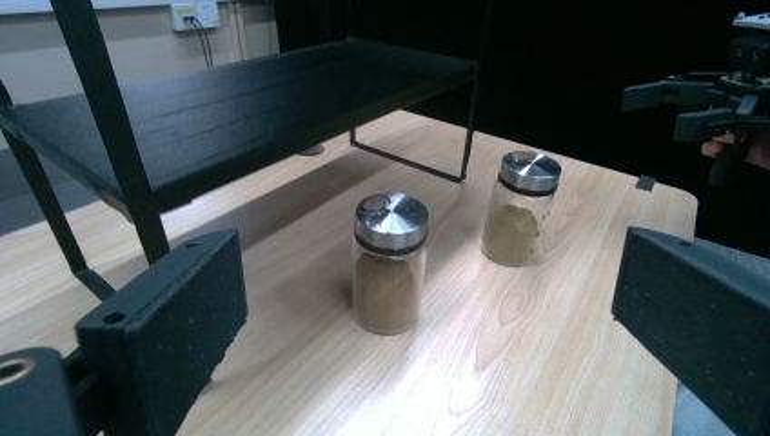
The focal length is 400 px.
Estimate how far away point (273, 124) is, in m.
0.33
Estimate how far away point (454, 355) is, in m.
0.40
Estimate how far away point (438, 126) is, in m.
0.97
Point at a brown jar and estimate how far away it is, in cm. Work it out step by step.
Location: (389, 264)
Edge pixels: (352, 260), (424, 267)
Span in pixels = √((424 − 352)² + (267 − 260)²) = 72 px
Actual span ≈ 7.0 cm
Depth = focal length × actual span / span in pixels = 400 × 7.0 / 72 = 38.9 cm
